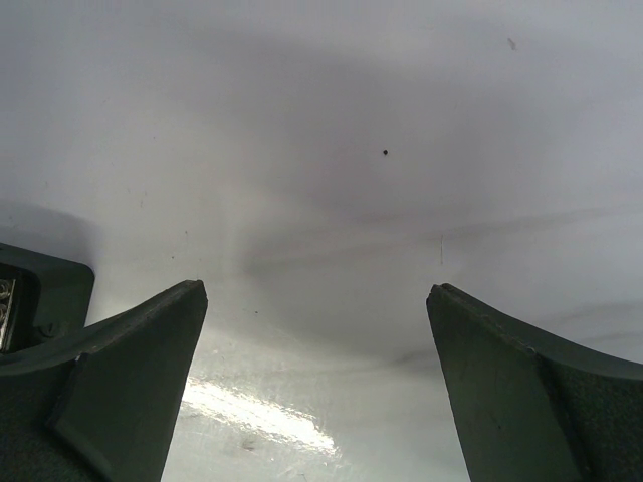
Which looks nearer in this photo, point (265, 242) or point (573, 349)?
point (573, 349)

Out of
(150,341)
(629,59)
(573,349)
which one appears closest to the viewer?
(573,349)

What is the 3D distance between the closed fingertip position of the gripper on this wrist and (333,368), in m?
0.04

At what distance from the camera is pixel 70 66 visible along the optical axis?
17.7cm

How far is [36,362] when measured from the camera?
2.91 inches

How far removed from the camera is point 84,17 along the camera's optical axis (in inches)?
6.93

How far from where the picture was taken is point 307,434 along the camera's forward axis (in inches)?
6.85

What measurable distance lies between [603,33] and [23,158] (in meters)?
0.26

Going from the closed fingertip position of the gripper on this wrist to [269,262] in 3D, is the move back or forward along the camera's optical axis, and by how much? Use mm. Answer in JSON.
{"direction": "forward", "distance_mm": 24}

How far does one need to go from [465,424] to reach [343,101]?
131 millimetres

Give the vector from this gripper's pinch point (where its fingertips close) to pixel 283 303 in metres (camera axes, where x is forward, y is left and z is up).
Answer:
(0.024, 0.012, -0.008)

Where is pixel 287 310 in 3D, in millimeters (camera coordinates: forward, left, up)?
(173, 16, -29)

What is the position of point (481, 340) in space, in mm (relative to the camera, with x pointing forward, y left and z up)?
(99, -39, -24)

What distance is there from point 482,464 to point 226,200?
0.13 meters

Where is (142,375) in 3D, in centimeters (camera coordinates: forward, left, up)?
(10.1, 4.7, -3.4)

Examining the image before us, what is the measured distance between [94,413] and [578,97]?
0.20 metres

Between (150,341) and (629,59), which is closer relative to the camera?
(150,341)

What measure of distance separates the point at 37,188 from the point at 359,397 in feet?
0.57

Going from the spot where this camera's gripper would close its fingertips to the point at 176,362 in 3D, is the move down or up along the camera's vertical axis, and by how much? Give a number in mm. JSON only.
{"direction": "down", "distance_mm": 19}

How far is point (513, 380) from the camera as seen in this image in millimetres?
81

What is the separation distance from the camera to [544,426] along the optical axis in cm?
7.0

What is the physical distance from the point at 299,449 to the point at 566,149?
0.17 meters

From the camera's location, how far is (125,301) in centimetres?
17.7

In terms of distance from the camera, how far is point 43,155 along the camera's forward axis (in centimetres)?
17.8

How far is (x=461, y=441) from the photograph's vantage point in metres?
0.11

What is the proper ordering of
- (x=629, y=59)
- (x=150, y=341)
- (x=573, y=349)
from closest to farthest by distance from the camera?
(x=573, y=349)
(x=150, y=341)
(x=629, y=59)
